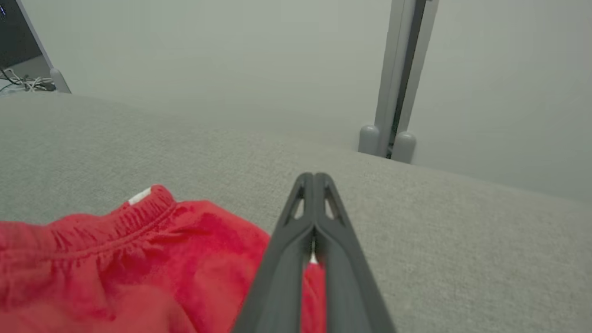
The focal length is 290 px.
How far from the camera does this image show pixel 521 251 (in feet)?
0.636

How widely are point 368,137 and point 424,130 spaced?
106 millimetres

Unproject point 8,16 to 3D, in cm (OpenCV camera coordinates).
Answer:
(-147.5, -76.7, 150.0)

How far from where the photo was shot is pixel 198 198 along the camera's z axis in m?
0.245

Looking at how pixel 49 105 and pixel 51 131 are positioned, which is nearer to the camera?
pixel 51 131

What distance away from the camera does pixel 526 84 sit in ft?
1.340

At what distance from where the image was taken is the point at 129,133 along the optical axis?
1.139 feet

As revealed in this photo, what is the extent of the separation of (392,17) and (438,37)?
7.9 cm

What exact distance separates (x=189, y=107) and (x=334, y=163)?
588 mm

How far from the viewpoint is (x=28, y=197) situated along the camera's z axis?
253 millimetres

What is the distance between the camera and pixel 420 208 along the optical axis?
0.232 metres

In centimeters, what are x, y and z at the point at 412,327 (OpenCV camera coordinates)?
(6.4, 8.9, 15.5)

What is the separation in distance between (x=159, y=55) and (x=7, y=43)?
1.465 metres

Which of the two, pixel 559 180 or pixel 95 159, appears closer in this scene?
pixel 95 159

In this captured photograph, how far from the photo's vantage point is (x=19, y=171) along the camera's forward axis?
0.935 feet

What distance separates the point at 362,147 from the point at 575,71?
351 mm

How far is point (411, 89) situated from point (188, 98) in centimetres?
53.8

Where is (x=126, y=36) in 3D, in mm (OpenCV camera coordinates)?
(-410, -314, 717)

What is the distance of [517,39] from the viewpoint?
15.12 inches

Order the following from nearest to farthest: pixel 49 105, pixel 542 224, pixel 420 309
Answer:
pixel 420 309 < pixel 542 224 < pixel 49 105

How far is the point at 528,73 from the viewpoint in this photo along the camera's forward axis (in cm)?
40.0

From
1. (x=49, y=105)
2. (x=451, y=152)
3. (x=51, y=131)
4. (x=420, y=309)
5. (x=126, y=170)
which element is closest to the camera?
(x=420, y=309)

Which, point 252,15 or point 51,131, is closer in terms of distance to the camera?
point 51,131
